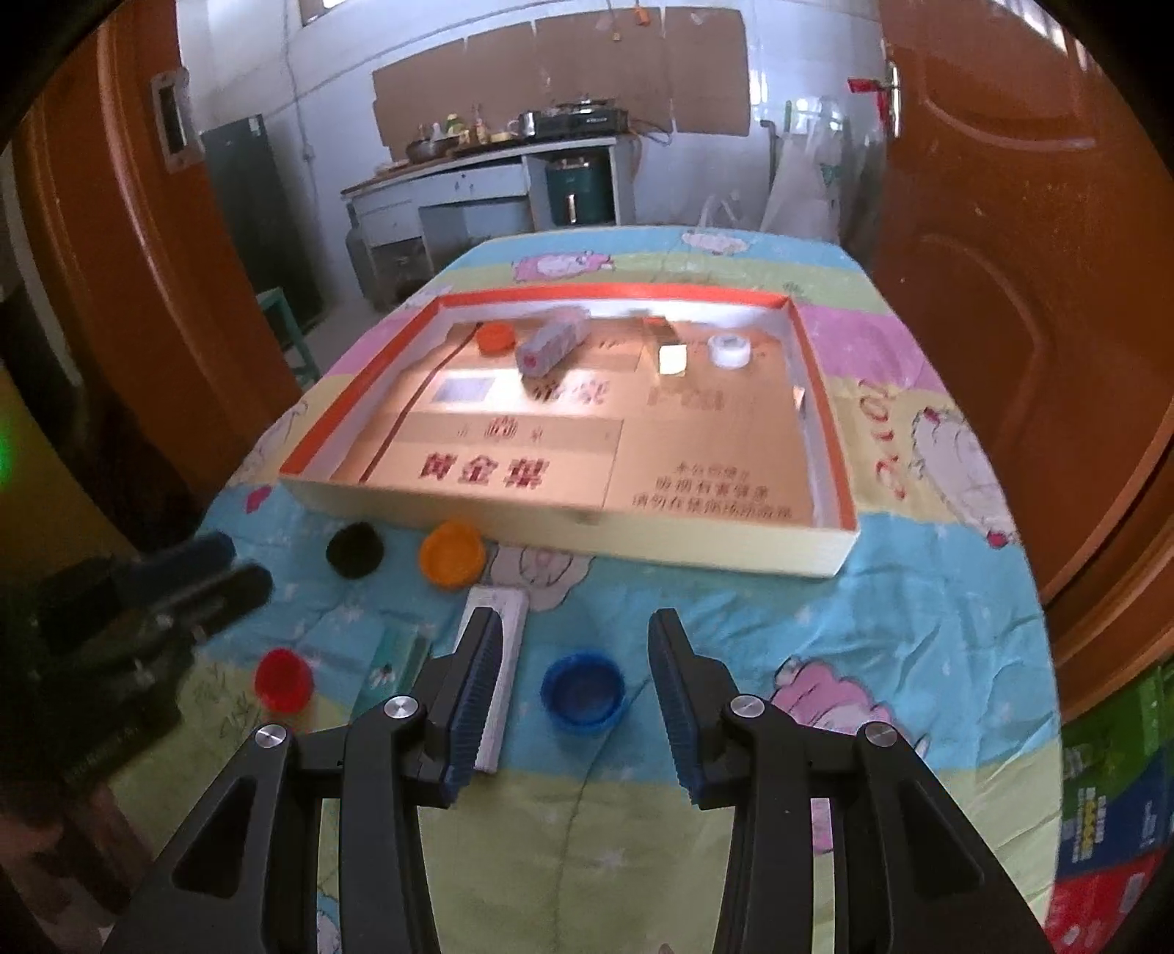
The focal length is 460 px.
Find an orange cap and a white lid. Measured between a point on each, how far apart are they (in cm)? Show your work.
Orange cap: pixel (450, 551), depth ≈ 20.3 cm
White lid: pixel (727, 349), depth ≈ 27.5 cm
Difference across the image ≈ 19.9 cm
Depth difference = 27.5 − 20.3 = 7.2 cm
Total distance = √(difference across the image² + depth difference²) = √(19.9² + 7.2²) = 21.2 cm
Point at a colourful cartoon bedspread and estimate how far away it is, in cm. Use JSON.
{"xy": [585, 849], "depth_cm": 12.1}
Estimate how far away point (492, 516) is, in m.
0.197
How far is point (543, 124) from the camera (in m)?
1.178
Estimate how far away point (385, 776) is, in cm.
5.7
